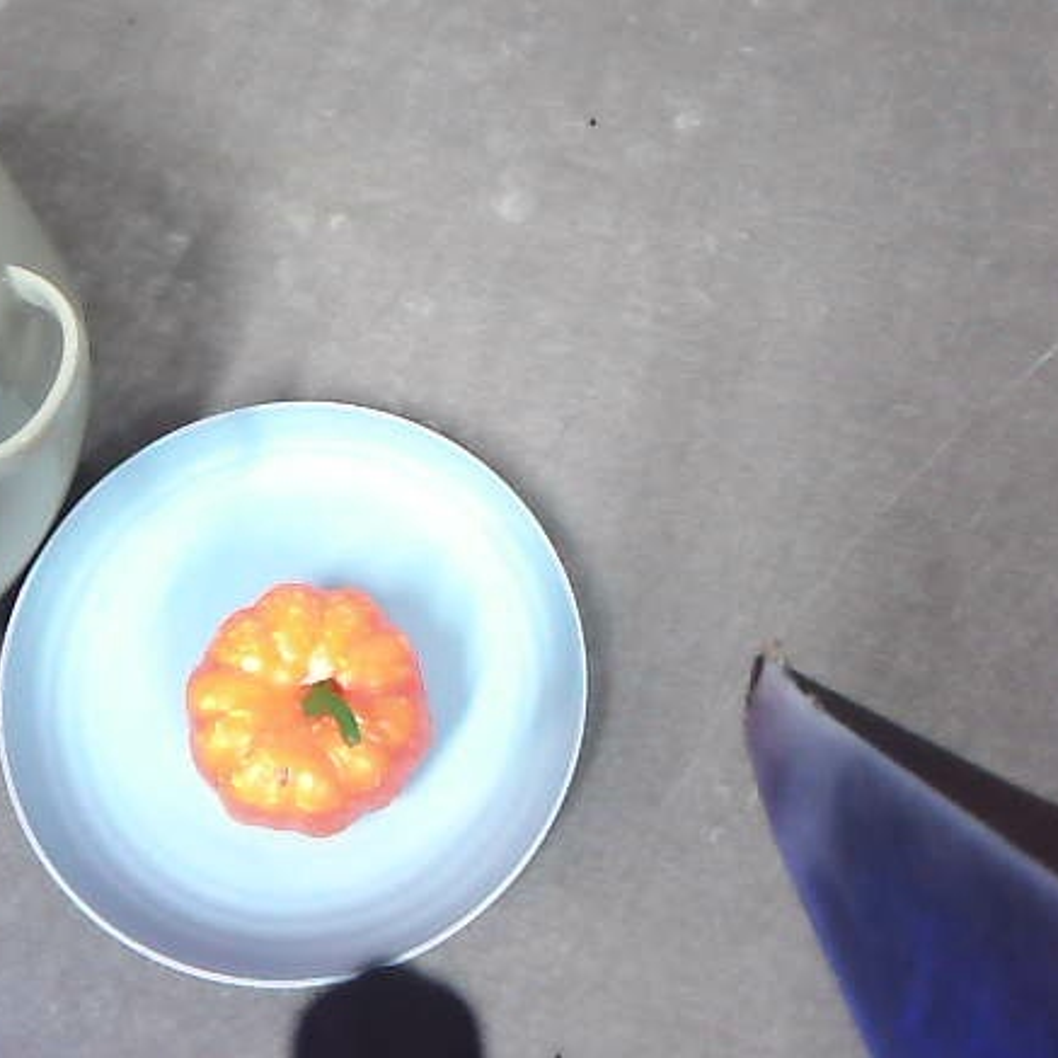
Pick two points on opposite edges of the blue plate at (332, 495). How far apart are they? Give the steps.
Physical span ≈ 19.6 cm
Opposite edges: (291, 405), (291, 984)
Apparent span = 984 - 405 = 579 px
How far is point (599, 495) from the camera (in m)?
0.414
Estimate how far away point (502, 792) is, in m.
0.367
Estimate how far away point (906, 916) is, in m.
0.098
